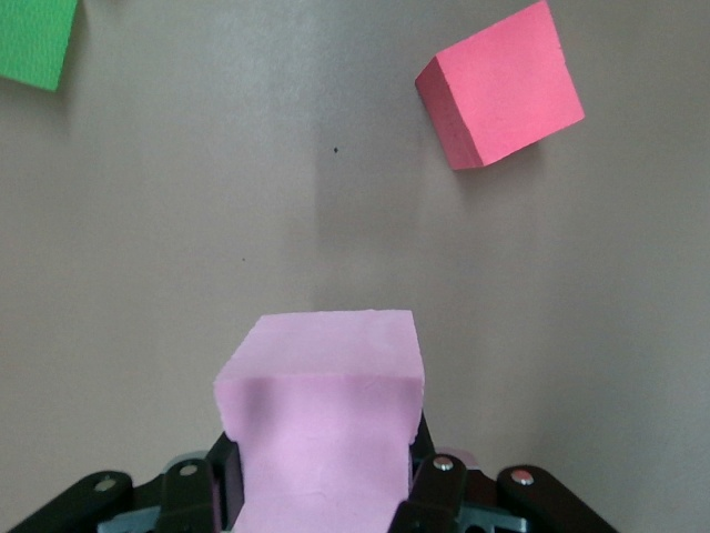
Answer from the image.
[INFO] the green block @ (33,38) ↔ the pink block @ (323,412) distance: 254 millimetres
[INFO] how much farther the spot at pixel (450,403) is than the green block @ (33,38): 86 millimetres
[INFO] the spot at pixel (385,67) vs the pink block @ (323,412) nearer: the pink block @ (323,412)
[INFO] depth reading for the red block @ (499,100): 215 millimetres
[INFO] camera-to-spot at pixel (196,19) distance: 252 millimetres
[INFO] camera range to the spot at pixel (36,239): 274 millimetres
